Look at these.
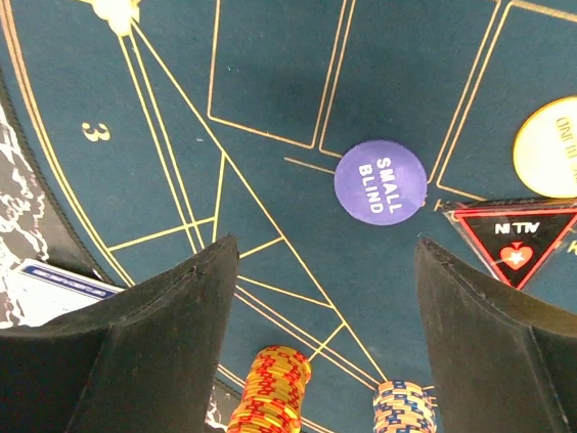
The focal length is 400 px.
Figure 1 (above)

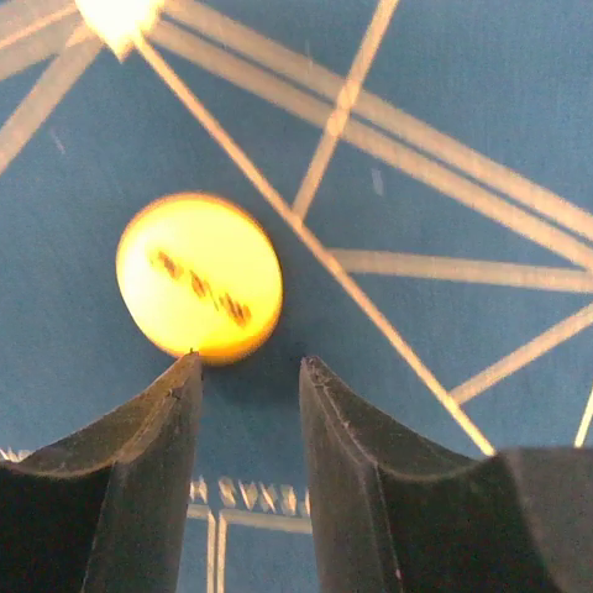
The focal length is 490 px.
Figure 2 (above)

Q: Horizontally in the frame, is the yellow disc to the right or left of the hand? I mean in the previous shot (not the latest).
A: right
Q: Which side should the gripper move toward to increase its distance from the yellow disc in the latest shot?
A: right
